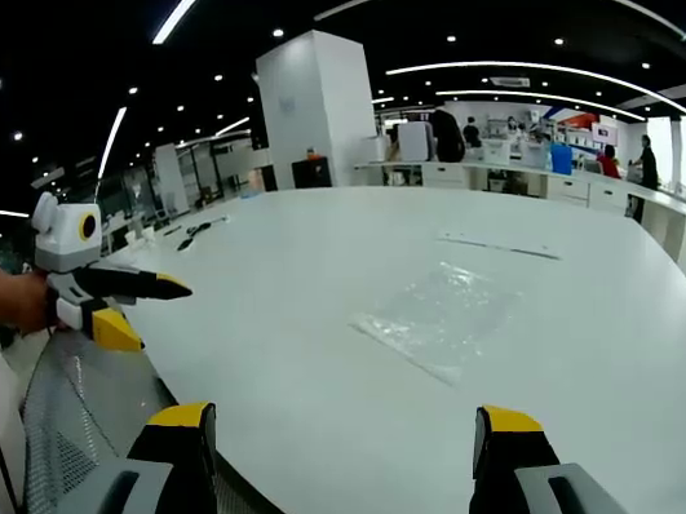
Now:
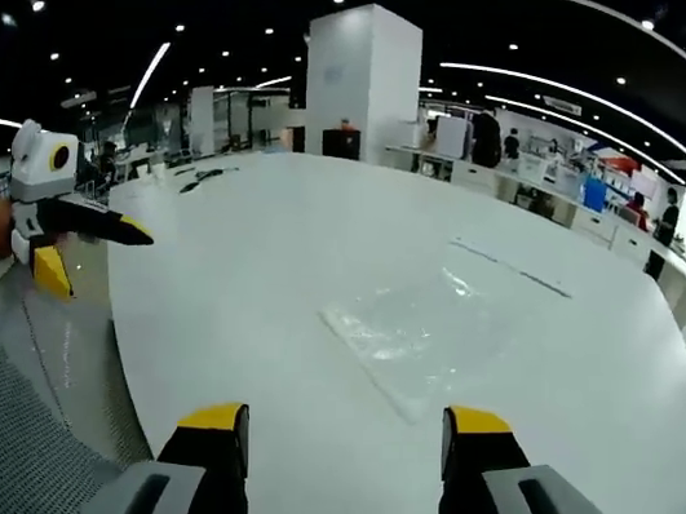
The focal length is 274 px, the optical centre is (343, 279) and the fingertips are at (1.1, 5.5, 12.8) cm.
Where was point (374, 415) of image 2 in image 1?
[423, 388]
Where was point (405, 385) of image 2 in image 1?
[439, 359]
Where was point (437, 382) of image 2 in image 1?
[465, 352]
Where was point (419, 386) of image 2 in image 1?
[452, 358]
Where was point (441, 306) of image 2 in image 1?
[449, 294]
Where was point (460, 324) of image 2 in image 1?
[469, 305]
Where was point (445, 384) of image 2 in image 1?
[473, 351]
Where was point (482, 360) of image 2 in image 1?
[496, 328]
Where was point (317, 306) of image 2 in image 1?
[346, 318]
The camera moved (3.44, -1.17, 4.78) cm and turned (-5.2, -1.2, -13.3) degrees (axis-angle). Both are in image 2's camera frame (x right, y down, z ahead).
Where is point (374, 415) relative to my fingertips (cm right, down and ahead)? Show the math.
In image 1: (423, 388)
Lens distortion: small
With the camera's turn undone = (423, 388) rotated by (5.2, 1.2, 13.3) degrees = (403, 376)
Parallax in y = 376 − 415 = -39 px
Pixels from centre = 376 − 279 = 97 px
Depth = (focal length × move down − pixels from centre × move ahead) ÷ parallax = (274 × (-1.17) − 97 × 4.78) ÷ (-39) = (-320.58 − 463.66) ÷ (-39) = -784.24 ÷ (-39) = 20.1 cm
Right of the camera ≈ 2.5 cm
Down from the camera ≈ 11.0 cm
Offset = (right, down, depth) − fingertips = (2.5, 11.0, 20.1) − (1.1, 5.5, 12.8) = (1.4, 5.5, 7.3) cm
Between the fingers? no
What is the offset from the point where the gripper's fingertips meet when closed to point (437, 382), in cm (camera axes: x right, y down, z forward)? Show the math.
In image 1: (465, 352)
Lens distortion: large, but it has little effect on this depth
With the camera's turn undone = (465, 352) rotated by (5.2, 1.2, 13.3) degrees = (452, 353)
Parallax in y = 353 − 382 = -29 px
Pixels from centre = 353 − 279 = 74 px
Depth = (focal length × move down − pixels from centre × move ahead) ÷ parallax = (274 × (-1.17) − 74 × 4.78) ÷ (-29) = (-320.58 − 353.72) ÷ (-29) = -674.3 ÷ (-29) = 23.3 cm
Right of the camera ≈ 8.8 cm
Down from the camera ≈ 9.8 cm
Offset = (right, down, depth) − fingertips = (8.8, 9.8, 23.3) − (1.1, 5.5, 12.8) = (7.7, 4.3, 10.5) cm
Between the fingers? no
